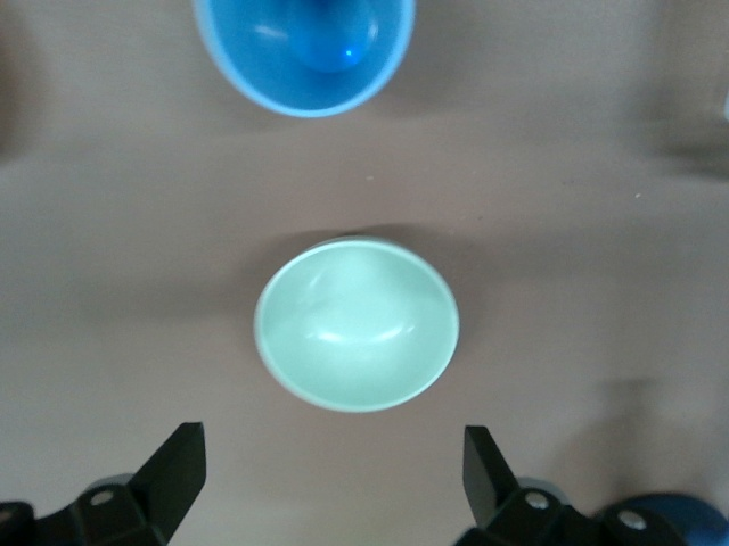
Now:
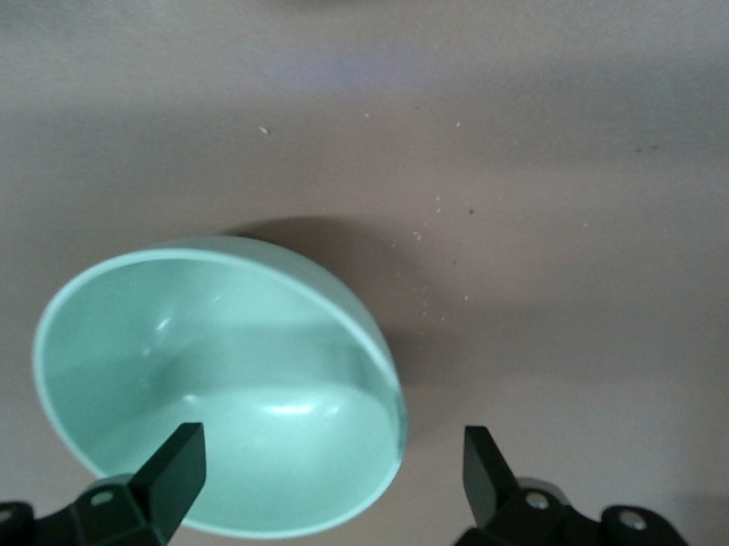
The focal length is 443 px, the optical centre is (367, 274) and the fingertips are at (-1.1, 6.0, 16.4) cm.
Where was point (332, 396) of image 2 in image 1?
[408, 320]
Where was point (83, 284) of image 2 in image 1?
[282, 274]
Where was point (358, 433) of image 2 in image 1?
[426, 339]
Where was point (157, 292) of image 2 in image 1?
[312, 264]
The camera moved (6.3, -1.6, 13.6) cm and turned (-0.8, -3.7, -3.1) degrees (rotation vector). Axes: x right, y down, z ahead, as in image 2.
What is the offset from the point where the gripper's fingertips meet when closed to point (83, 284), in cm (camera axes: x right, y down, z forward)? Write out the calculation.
In image 1: (282, 274)
Lens distortion: small
Corrected for the turn = (282, 274) rotated by (0.8, 3.7, 3.1) degrees = (312, 264)
Disparity in x = 312 - 83 = 229 px
Pixels from centre = 312 - 367 = -55 px
Depth = (focal length * move right - pixels from centre * move ahead) / disparity = (443 * 6.3 - (-55) * 13.6) / 229 = (2790.9 - (-748)) / 229 = 3538.9 / 229 = 15.5 cm
Right of the camera ~ -10.1 cm
Down from the camera ~ 0.4 cm
Offset = (right, down, depth) - fingertips = (-10.1, 0.4, 15.5) - (-1.1, 6.0, 16.4) = (-9.0, -5.6, -0.9) cm
Is that point where the fingertips would close? no
